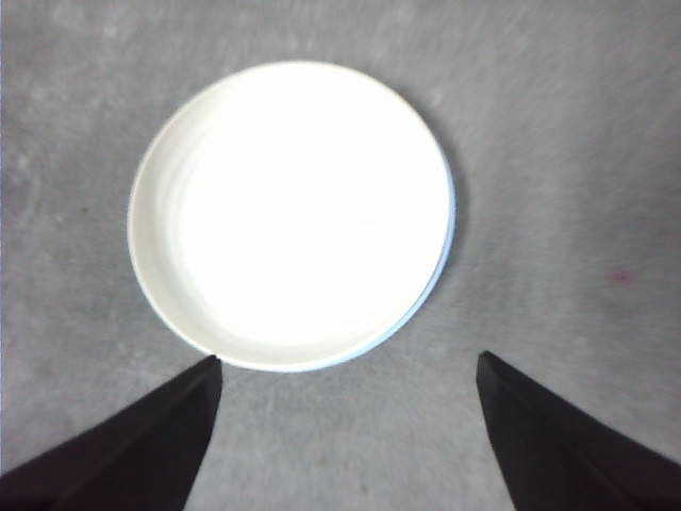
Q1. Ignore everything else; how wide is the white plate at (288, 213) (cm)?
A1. 21.8 centimetres

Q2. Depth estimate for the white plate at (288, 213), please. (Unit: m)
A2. 0.332 metres

